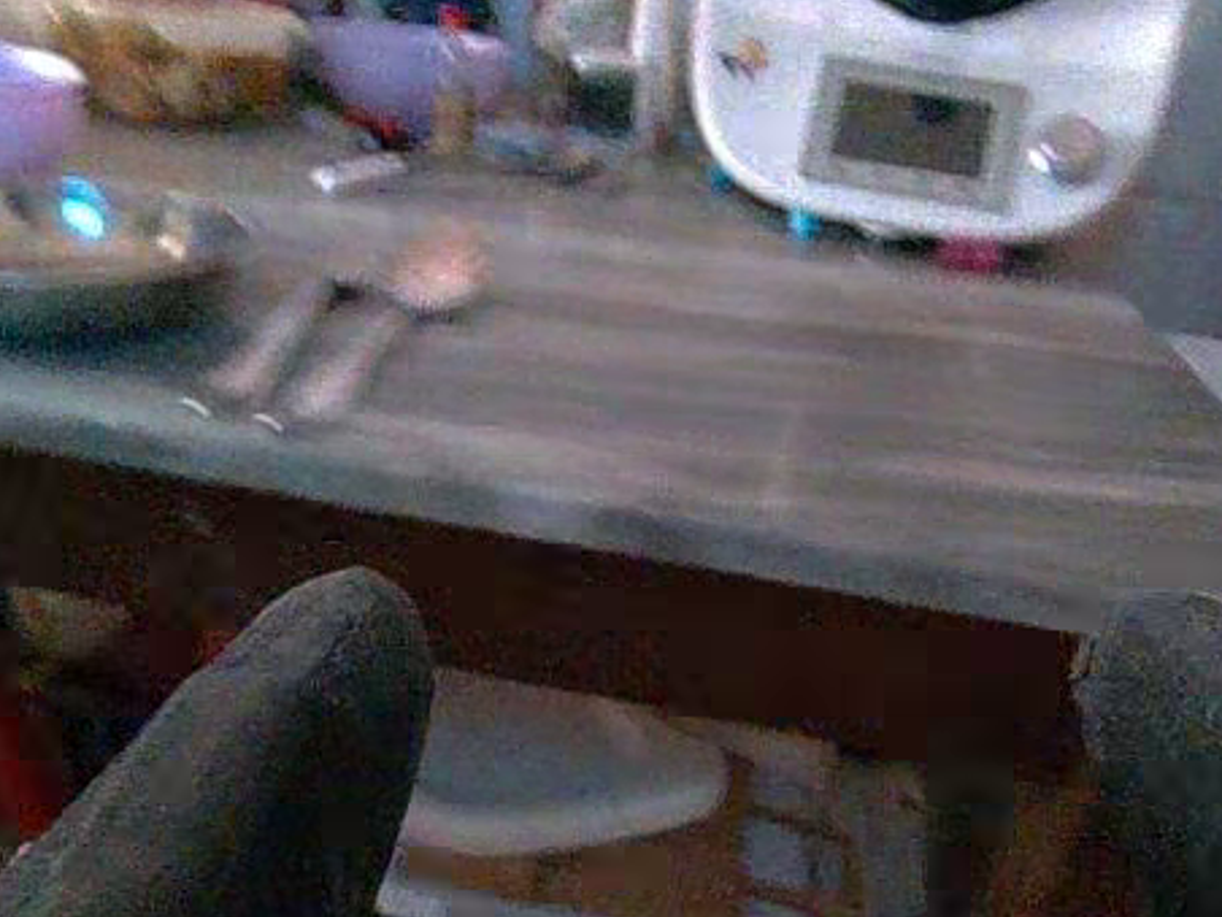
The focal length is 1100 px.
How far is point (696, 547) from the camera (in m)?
0.343
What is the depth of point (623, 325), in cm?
49.8
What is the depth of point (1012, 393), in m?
0.492
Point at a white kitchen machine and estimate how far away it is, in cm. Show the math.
Location: (971, 87)
Opposite edges: (693, 90), (1171, 90)
Apparent span = 1171 − 693 = 478 px
Actual span ≈ 28.7 cm
Depth = focal length × actual span / apparent span = 1100 × 28.7 / 478 = 66.0 cm
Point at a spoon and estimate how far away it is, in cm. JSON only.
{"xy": [436, 277], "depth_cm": 49.9}
